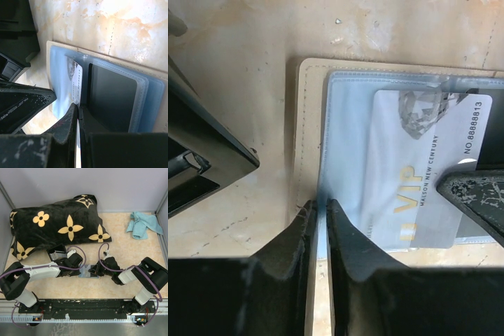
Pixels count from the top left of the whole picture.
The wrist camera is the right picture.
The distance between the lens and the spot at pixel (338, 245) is 0.09 m.
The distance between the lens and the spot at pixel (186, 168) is 0.09 m.
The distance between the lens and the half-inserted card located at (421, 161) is 0.15 m.
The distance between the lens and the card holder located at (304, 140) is 0.14 m.
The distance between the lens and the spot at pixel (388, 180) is 0.15 m.
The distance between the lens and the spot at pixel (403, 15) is 0.13 m.
